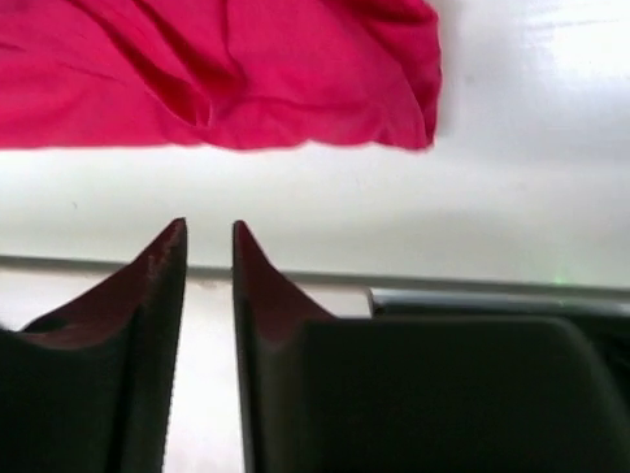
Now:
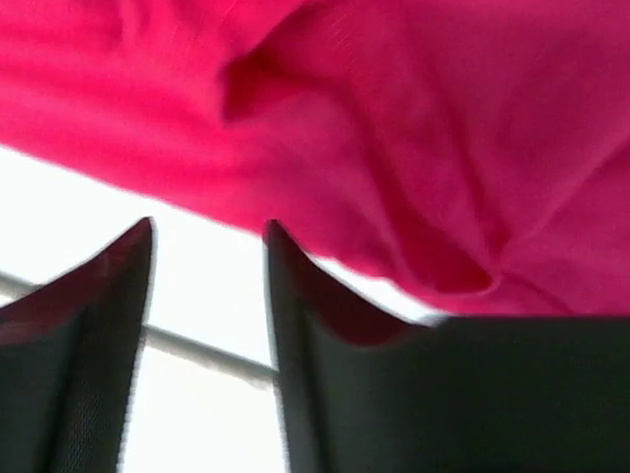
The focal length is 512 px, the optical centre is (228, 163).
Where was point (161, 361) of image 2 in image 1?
hidden
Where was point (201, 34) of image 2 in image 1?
[6, 16]
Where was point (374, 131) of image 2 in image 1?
[117, 30]
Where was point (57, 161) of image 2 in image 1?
[0, 144]
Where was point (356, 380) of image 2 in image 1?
on the gripper
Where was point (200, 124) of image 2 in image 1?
[43, 76]
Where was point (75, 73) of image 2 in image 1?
out of view
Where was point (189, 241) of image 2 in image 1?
[98, 172]
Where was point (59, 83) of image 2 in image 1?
out of view
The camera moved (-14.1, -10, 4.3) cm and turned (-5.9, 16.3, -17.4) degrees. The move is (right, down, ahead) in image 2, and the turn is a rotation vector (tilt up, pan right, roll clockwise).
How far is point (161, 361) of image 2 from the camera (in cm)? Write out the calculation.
Same point in image 1: hidden, so can't triangulate
Depth by eye ≈ 29.3 cm
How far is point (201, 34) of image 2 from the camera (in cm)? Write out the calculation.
Same point in image 1: (6, 16)
Lens distortion: small
With the camera's turn undone = (6, 16) rotated by (5.9, -16.3, 17.4) degrees = (-130, -175)
Disparity in x = -130 − 201 = -331 px
Pixels from centre = -130 − 228 = -358 px
Depth = (focal length × move right − pixels from centre × move ahead) ÷ disparity = (512 × (-14.1) − (-358) × 4.3) ÷ (-331) = (-7219.2 − (-1539.4)) ÷ (-331) = -5679.8 ÷ (-331) = 17.2 cm
